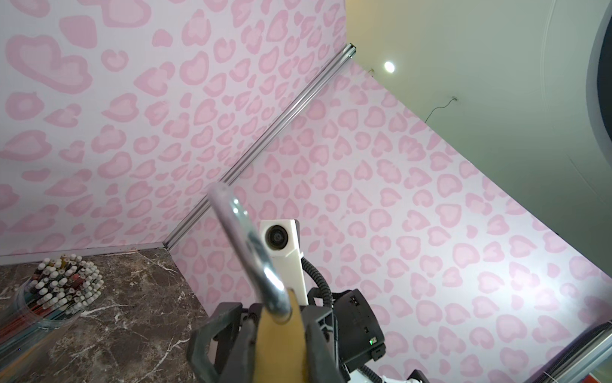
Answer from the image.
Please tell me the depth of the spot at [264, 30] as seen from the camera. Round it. Approximately 58 cm
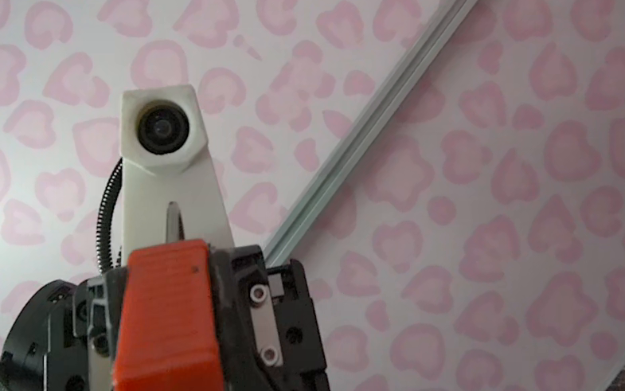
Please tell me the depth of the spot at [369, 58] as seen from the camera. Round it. Approximately 64 cm
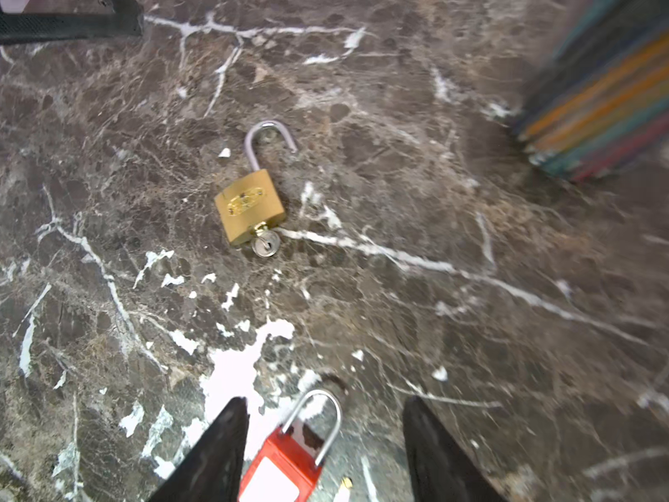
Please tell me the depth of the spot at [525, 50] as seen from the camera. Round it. Approximately 21 cm
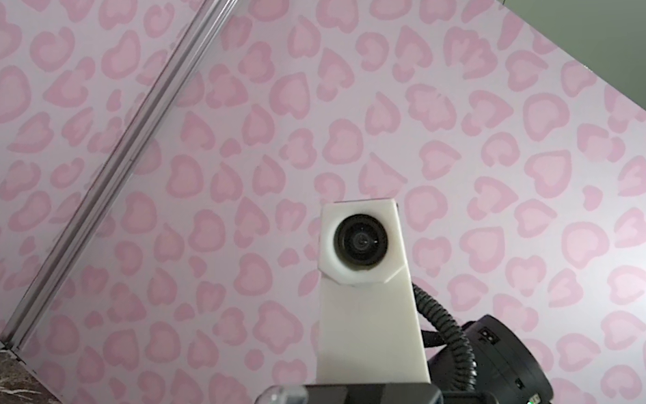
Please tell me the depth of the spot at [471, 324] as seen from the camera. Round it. Approximately 27 cm
